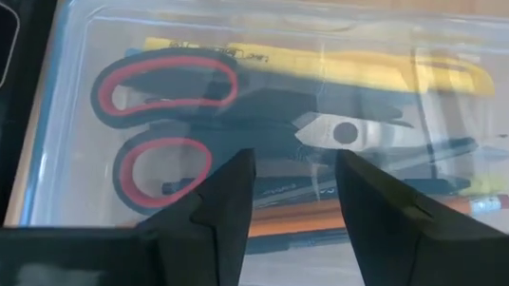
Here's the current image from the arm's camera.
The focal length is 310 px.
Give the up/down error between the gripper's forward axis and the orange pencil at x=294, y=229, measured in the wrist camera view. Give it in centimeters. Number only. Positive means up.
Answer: -3.4
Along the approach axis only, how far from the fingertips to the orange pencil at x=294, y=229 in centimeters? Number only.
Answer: 1.1
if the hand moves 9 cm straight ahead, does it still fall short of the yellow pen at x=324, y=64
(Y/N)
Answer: N
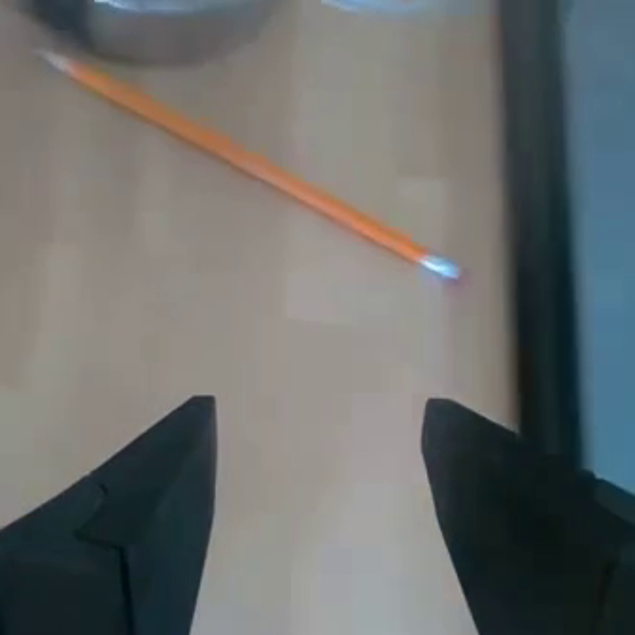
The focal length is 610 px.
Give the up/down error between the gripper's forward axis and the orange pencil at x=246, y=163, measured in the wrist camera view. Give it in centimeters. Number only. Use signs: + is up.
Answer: 3.6
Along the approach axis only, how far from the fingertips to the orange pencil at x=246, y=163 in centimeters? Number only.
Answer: 15.8
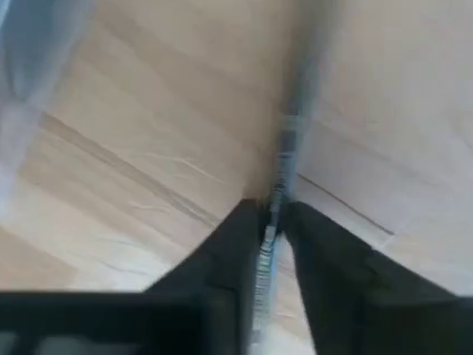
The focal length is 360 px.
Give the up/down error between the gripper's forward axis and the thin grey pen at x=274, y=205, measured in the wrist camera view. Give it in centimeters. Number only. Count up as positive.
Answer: 1.1
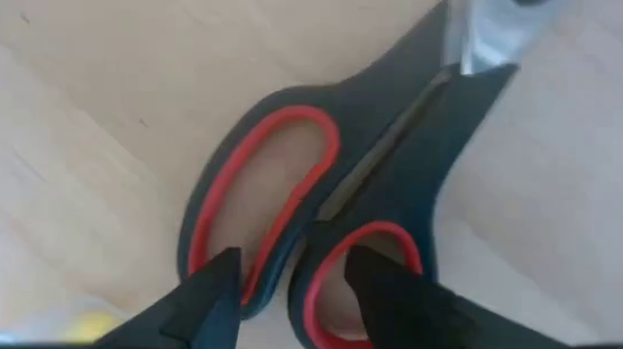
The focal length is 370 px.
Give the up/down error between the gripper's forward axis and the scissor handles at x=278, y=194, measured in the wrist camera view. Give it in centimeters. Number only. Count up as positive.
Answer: 2.5
